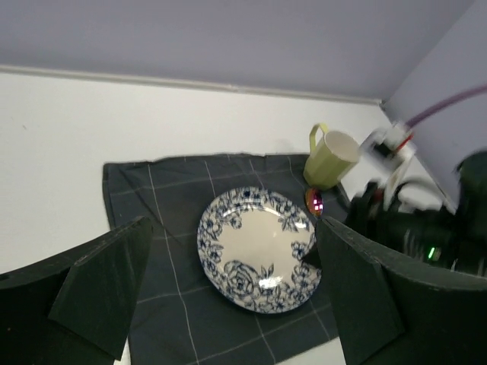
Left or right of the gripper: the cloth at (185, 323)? left
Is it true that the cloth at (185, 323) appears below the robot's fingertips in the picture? yes
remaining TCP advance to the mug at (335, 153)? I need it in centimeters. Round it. 31cm
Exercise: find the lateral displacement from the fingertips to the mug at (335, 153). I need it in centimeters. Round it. 17cm right
